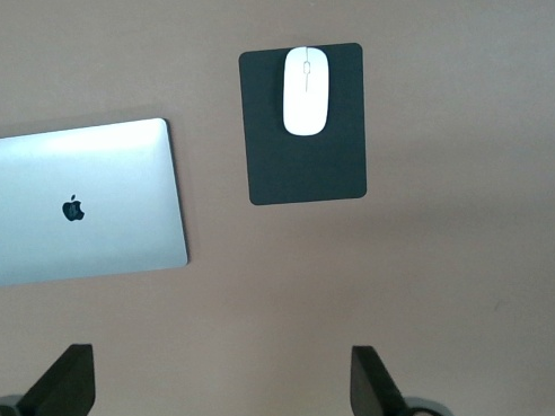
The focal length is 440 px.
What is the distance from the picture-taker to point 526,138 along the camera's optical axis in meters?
0.621

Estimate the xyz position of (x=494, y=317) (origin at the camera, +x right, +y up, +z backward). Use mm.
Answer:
(325, -164, -676)

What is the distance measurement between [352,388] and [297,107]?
0.459 m

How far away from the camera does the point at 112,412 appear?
2.239ft

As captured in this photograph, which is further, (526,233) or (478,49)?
(526,233)

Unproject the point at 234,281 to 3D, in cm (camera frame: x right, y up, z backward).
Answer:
(-6.5, -10.8, -64.5)

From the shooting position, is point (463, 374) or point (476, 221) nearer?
point (476, 221)

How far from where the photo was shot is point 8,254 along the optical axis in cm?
61.6

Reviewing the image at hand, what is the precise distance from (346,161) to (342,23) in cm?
18.3

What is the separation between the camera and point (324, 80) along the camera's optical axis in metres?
0.568

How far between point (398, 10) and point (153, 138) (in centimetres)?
36.6

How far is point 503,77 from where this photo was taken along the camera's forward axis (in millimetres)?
602

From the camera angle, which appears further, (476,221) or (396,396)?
(476,221)

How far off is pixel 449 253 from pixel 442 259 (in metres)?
0.014

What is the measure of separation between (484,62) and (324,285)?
1.236ft

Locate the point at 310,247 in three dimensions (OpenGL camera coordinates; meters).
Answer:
(0.047, -0.057, -0.639)

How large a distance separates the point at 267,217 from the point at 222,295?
13.8 centimetres

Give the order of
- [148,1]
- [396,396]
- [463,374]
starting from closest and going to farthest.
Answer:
[396,396] < [148,1] < [463,374]

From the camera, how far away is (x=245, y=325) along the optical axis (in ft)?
2.168

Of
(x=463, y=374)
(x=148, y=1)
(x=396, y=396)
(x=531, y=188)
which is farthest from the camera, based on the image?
(x=463, y=374)

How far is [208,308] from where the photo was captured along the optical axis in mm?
652

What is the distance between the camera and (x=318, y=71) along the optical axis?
1.852ft

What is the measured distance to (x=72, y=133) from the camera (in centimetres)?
58.3
